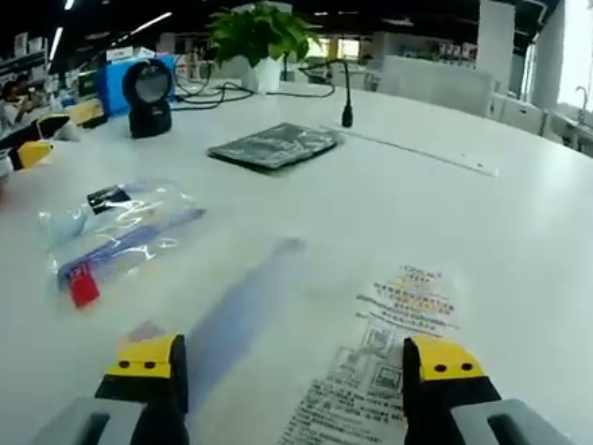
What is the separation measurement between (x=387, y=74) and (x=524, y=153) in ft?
2.398

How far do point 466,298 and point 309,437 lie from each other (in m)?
0.117

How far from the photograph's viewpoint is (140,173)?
29.8cm

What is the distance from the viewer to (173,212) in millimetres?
221

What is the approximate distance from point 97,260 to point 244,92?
2.758 ft

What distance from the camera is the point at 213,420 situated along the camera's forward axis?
90mm

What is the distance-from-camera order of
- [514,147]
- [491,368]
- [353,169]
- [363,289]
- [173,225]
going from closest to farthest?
[491,368], [363,289], [173,225], [353,169], [514,147]

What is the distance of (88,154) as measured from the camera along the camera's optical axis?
0.376 m

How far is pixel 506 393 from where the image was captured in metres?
0.087

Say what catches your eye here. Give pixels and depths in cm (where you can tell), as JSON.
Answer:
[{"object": "dark flat packet", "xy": [274, 146], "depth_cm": 33.9}, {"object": "potted plant", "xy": [256, 41], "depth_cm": 73.7}, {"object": "flat printed packet", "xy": [378, 391], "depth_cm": 10.1}, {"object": "clear bag", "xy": [115, 229]}, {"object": "black scanner", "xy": [146, 95], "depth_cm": 39.8}]

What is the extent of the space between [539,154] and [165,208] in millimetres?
676

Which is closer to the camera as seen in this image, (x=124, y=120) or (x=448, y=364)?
(x=448, y=364)

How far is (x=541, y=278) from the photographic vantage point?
14.7 cm

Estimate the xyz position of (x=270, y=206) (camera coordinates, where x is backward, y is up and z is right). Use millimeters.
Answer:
(-234, 13, -21)

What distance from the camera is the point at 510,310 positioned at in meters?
0.129

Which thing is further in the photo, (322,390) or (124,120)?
(124,120)

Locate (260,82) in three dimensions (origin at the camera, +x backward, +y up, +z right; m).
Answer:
(-0.854, 0.455, -0.121)

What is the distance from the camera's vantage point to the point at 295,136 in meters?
0.376
